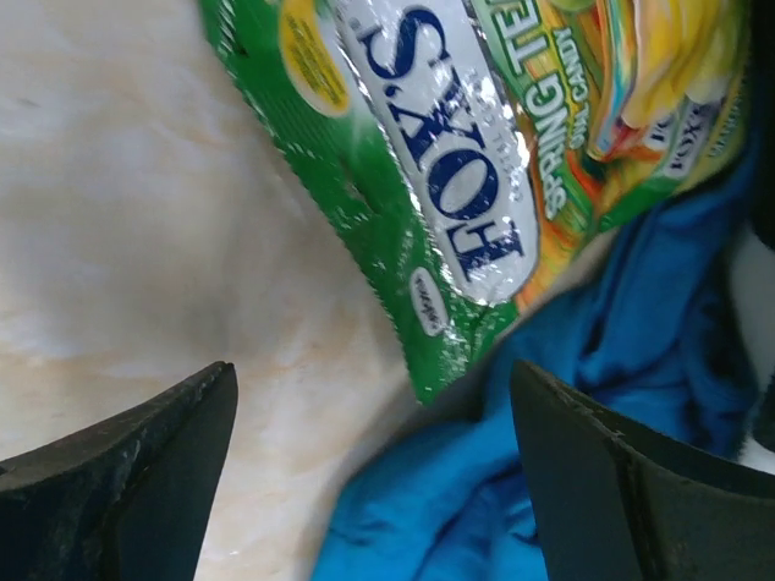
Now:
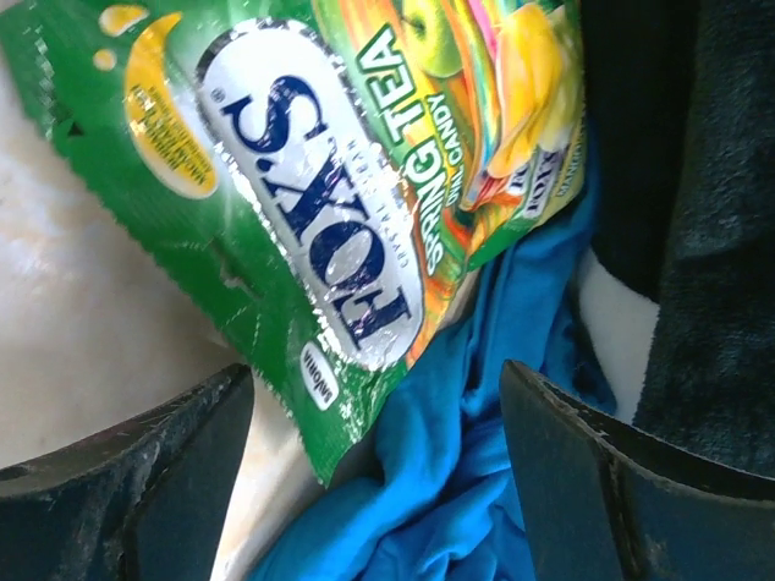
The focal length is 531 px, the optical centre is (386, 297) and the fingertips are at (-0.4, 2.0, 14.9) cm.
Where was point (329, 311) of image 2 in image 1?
[441, 238]
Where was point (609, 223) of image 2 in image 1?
[766, 184]
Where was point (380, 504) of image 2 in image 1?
[470, 449]
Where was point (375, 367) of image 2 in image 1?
[484, 302]
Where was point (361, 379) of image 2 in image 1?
[468, 312]
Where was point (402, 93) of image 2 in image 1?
[527, 25]
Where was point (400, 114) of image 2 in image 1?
[522, 46]
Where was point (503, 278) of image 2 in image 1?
[639, 244]
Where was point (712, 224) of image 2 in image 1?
out of view
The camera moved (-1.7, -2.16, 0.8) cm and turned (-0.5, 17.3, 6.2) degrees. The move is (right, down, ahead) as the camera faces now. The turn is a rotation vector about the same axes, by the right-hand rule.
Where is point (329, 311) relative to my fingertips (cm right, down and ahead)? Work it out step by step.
In image 1: (441, 238)
Lens distortion: small
With the camera's turn undone = (441, 238) rotated by (0.5, -17.3, -6.2) degrees = (272, 235)
Disparity in y = 235 − 311 = -76 px
Pixels from centre = 235 − 297 = -62 px
Depth = (focal length × move down − pixels from centre × move ahead) ÷ disparity = (531 × (-2.16) − (-62) × 0.8) ÷ (-76) = (-1146.96 − (-49.6)) ÷ (-76) = -1097.36 ÷ (-76) = 14.4 cm
Right of the camera = (x − centre x) × depth ÷ focal length = (329 − 386) × 14.4 ÷ 531 = -1.5 cm
Down from the camera = (y − centre y) × depth ÷ focal length = (311 − 297) × 14.4 ÷ 531 = 0.4 cm
Offset = (right, down, depth) − fingertips = (-1.5, 0.4, 14.4) − (-0.4, 2.0, 14.9) = (-1.1, -1.6, -0.5) cm
Between the fingers? maybe
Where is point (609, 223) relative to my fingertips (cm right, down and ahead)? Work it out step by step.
In image 1: (766, 184)
Lens distortion: small
With the camera's turn undone = (766, 184) rotated by (0.5, -17.3, -6.2) degrees = (550, 169)
Disparity in x = 550 − 609 = -59 px
Pixels from centre = 550 − 386 = 164 px
Depth = (focal length × move right − pixels from centre × move ahead) ÷ disparity = (531 × (-1.7) − 164 × 0.8) ÷ (-59) = (-902.7 − 131.2) ÷ (-59) = -1033.9 ÷ (-59) = 17.5 cm
Right of the camera = (x − centre x) × depth ÷ focal length = (609 − 386) × 17.5 ÷ 531 = 7.3 cm
Down from the camera = (y − centre y) × depth ÷ focal length = (223 − 297) × 17.5 ÷ 531 = -2.4 cm
Offset = (right, down, depth) − fingertips = (7.3, -2.4, 17.5) − (-0.4, 2.0, 14.9) = (7.7, -4.4, 2.6) cm
Between the fingers? no
